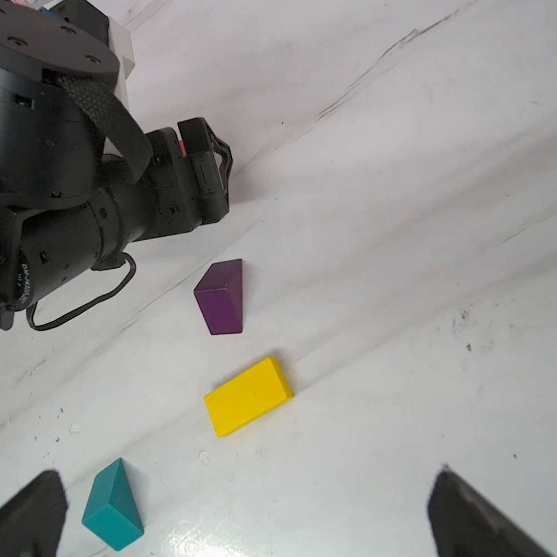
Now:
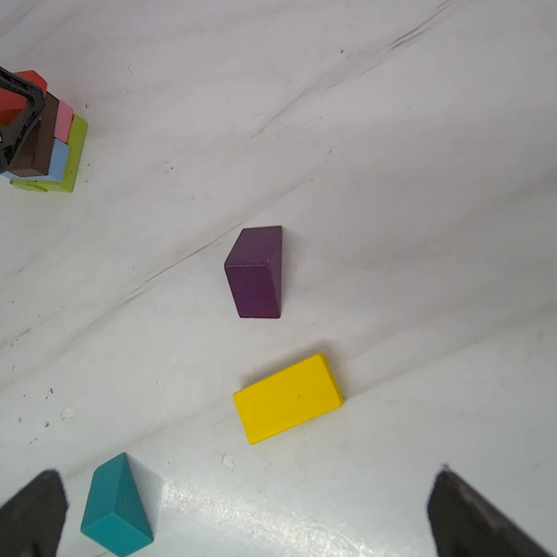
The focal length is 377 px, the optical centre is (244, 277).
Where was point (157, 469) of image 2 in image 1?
[146, 470]
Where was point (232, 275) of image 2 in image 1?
[200, 298]
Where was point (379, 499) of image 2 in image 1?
[323, 477]
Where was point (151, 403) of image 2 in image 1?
[142, 413]
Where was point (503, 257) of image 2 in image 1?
[407, 269]
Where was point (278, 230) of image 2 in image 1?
[239, 262]
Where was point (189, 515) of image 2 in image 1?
[172, 507]
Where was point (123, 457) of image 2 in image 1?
[119, 462]
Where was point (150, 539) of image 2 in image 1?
[141, 532]
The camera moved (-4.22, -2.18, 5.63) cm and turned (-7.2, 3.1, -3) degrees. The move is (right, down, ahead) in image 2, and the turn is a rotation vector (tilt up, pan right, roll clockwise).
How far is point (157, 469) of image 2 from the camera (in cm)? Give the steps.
Same point in image 1: (146, 470)
Lens distortion: small, but non-square pixels can throw off triangulation
Depth ≈ 26.2 cm
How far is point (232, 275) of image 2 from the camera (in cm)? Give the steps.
Same point in image 1: (200, 298)
Lens distortion: small
Corrected for the turn = (200, 298) rotated by (7.2, -3.1, 3) degrees = (179, 248)
Parallax in x = 179 − 232 = -53 px
Pixels from centre = 179 − 244 = -65 px
Depth = (focal length × move right − pixels from centre × move ahead) / parallax = (377 × (-4.22) − (-65) × 5.63) / (-53) = (-1590.94 − (-365.95)) / (-53) = -1224.99 / (-53) = 23.1 cm
